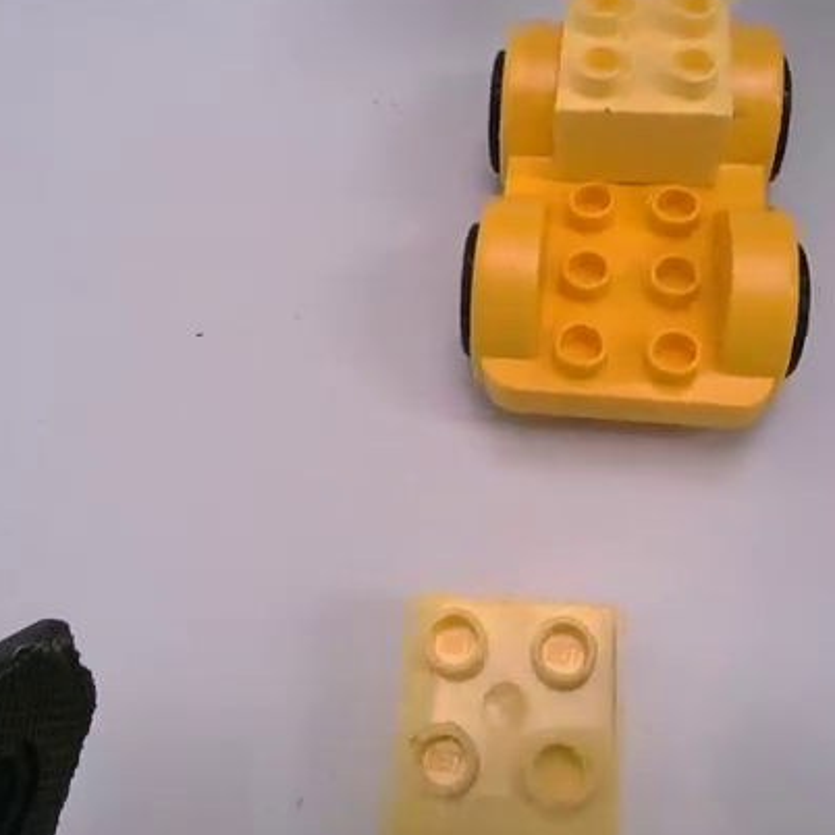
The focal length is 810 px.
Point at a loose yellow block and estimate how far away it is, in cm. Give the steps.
Pixel: (505, 796)
Edges: (401, 732), (615, 732)
Size in the image = 615 - 401 = 214 px
Actual size ≈ 3.1 cm
Depth = focal length × actual size / size in the image = 810 × 3.1 / 214 = 11.7 cm
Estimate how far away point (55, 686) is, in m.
0.09
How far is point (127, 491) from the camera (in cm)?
16.1
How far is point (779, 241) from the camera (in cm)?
13.7
